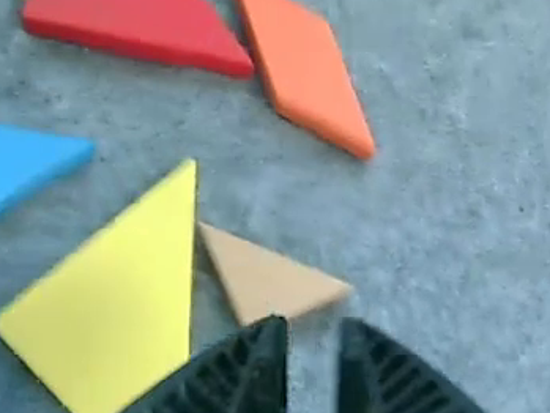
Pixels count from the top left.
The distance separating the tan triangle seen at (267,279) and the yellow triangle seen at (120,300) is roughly 3.9 centimeters.
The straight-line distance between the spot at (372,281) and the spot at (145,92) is 8.9 centimeters.
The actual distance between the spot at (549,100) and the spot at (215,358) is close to 18.1 centimeters.
